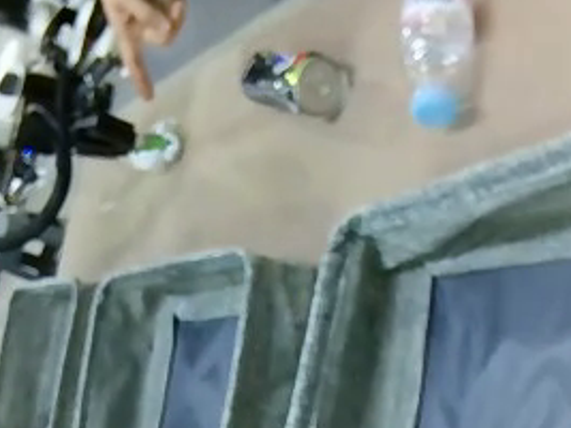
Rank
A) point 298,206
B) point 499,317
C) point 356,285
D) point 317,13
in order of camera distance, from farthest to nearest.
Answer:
1. point 317,13
2. point 298,206
3. point 356,285
4. point 499,317

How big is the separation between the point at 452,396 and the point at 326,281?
10.8 centimetres

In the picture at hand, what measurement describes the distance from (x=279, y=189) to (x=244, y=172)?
0.072 meters

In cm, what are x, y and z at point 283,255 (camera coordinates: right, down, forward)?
(-0.2, 3.6, 67.5)

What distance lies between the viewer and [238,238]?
0.746 meters

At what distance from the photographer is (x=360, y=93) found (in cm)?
64.9

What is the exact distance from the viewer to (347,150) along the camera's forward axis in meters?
0.642

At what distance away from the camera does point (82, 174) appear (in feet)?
4.015

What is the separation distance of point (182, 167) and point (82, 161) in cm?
40.4

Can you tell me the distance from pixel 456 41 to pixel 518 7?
52 millimetres

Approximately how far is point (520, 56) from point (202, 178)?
16.89 inches

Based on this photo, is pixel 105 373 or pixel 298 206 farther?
pixel 105 373

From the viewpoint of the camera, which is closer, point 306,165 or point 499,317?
point 499,317

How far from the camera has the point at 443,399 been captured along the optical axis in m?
0.464

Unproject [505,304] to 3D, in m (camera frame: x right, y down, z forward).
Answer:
(0.130, 0.051, 0.446)

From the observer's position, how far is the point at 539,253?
43.2cm

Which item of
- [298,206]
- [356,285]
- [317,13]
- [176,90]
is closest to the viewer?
[356,285]

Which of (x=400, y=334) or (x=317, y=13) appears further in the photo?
(x=317, y=13)

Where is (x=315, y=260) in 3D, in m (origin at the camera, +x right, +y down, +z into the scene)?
(0.024, 0.037, 0.632)

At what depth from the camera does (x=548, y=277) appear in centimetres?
42.6

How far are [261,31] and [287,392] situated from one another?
0.441 meters

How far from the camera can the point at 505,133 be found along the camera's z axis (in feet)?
1.634

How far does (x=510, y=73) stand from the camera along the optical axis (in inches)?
20.03
